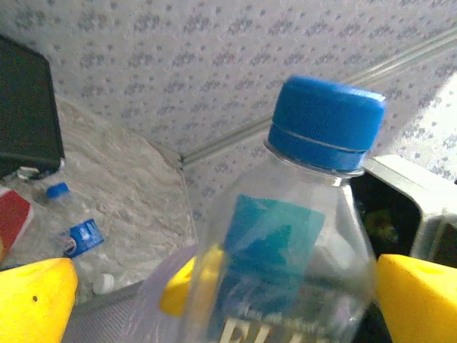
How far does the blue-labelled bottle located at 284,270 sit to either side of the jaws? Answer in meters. 0.018 m to the right
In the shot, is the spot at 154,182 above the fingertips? yes
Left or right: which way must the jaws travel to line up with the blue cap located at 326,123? right
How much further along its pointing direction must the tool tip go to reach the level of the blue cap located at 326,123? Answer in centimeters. ~0.8 cm
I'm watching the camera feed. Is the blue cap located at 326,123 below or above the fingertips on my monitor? above
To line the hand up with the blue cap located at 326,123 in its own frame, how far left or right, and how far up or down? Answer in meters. 0.028 m to the right / 0.047 m up
